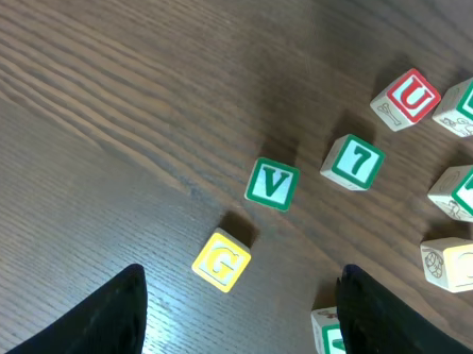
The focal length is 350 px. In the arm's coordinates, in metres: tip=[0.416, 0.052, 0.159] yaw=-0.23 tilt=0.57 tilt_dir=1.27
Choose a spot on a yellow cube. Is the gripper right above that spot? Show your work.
Yellow cube: at (223, 258)
Where the gripper would land: (227, 235)
Offset right in the image ≈ -0.002 m
Offset up in the image ≈ -0.016 m
Image right, in the arm's axes = (cos(yaw), sin(yaw)) = (cos(-0.23), sin(-0.23)) = (0.974, -0.228)
Image up, in the arm's axes = (-sin(yaw), cos(yaw)) = (0.228, 0.974)
Move = offset right × image right + offset up × image up = -0.002 × (0.974, -0.228) + (-0.016) × (0.228, 0.974) = (-0.006, -0.015) m
New position = tip + move = (0.416, 0.052) + (-0.006, -0.015) = (0.410, 0.037) m
Length of the move = √((-0.006)² + (-0.015)²) = 0.016 m
Lined up (within 0.02 m)? 0.016 < 0.02, so yes
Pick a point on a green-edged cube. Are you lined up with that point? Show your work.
Green-edged cube: at (273, 180)
Where the gripper would land: (227, 235)
Offset right in the image ≈ 0.030 m
Offset up in the image ≈ 0.037 m
Image right, in the arm's axes = (cos(yaw), sin(yaw)) = (cos(-0.23), sin(-0.23)) = (0.974, -0.228)
Image up, in the arm's axes = (-sin(yaw), cos(yaw)) = (0.228, 0.974)
Move = offset right × image right + offset up × image up = 0.030 × (0.974, -0.228) + 0.037 × (0.228, 0.974) = (0.038, 0.029) m
New position = tip + move = (0.416, 0.052) + (0.038, 0.029) = (0.454, 0.081) m
Length of the move = √(0.038² + 0.029²) = 0.048 m
Lined up (within 0.02 m)? 0.048 ≥ 0.02, so no
